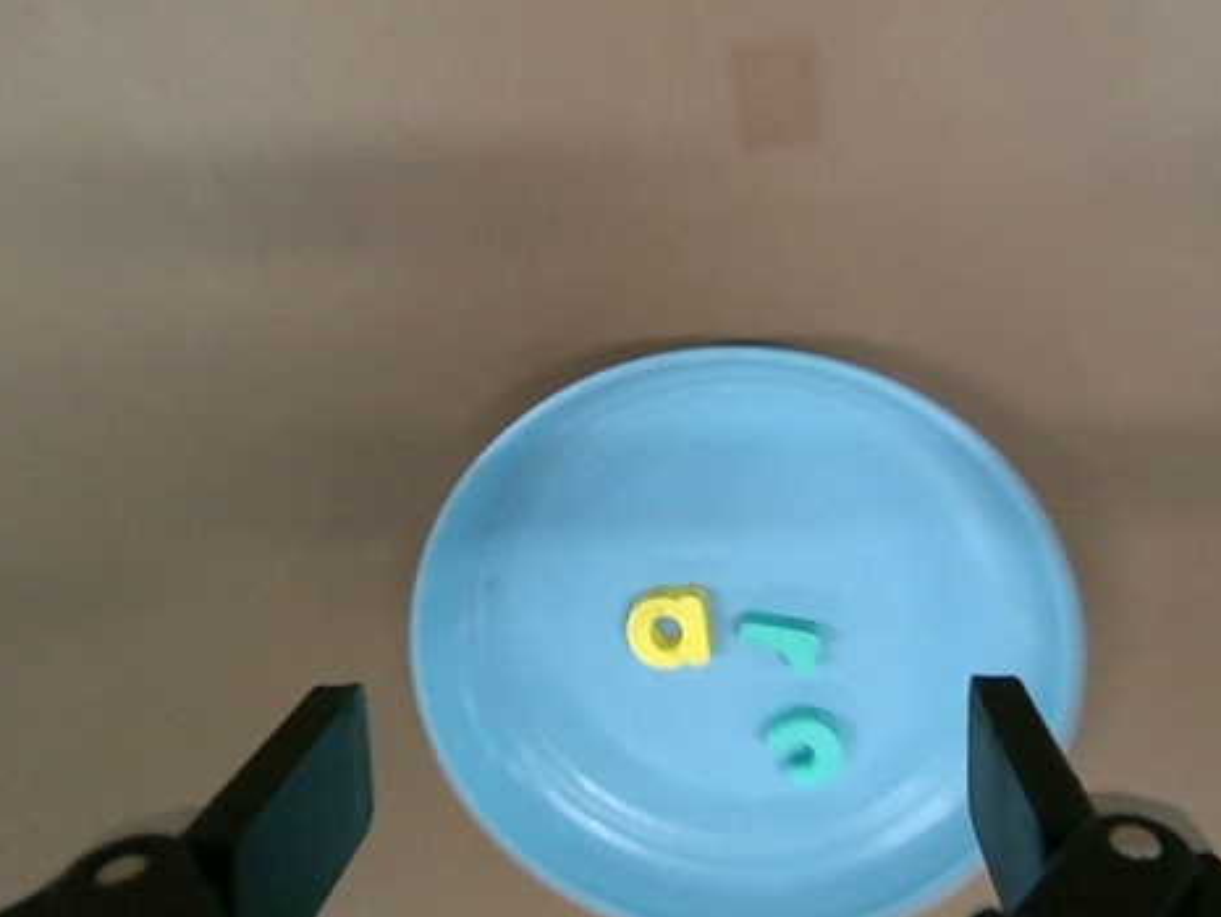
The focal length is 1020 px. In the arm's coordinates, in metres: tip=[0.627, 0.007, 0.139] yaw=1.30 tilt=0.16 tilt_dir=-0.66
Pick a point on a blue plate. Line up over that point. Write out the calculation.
Blue plate: pixel (716, 590)
Going straight down, the gripper lands at: (733, 418)
Error right in the image ≈ -0.006 m
Error up in the image ≈ -0.058 m
Image right, in the arm's axes = (cos(yaw), sin(yaw)) = (cos(1.30), sin(1.30)) = (0.267, 0.964)
Image up, in the arm's axes = (-sin(yaw), cos(yaw)) = (-0.964, 0.267)
Move = error right · image right + error up · image up = -0.006 · (0.267, 0.964) + (-0.058) · (-0.964, 0.267) = (0.054, -0.021) m
Goal = tip + move = (0.627, 0.007) + (0.054, -0.021) = (0.681, -0.014) m
Length of the move = √(0.054² + (-0.021)²) = 0.058 m
Lined up already (within 0.02 m)? 0.058 ≥ 0.02, so no
